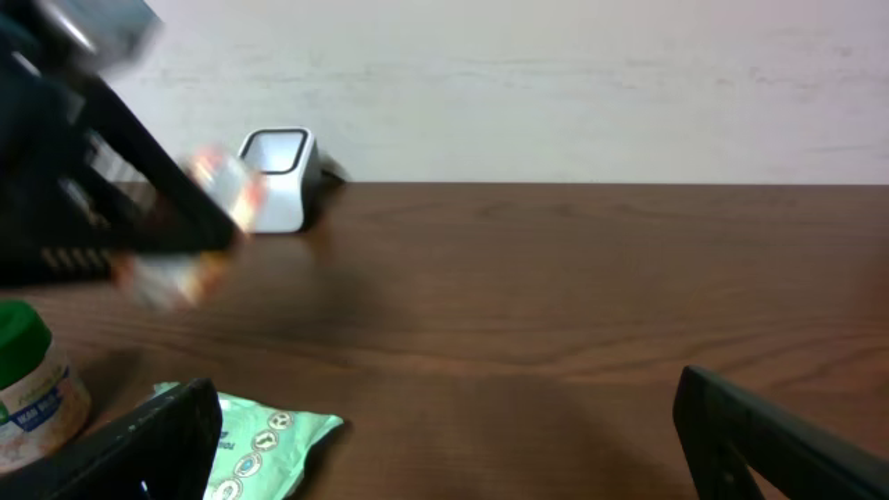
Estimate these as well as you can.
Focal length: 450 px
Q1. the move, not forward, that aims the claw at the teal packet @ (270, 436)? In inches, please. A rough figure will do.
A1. 4 in left and 5 in down should do it.

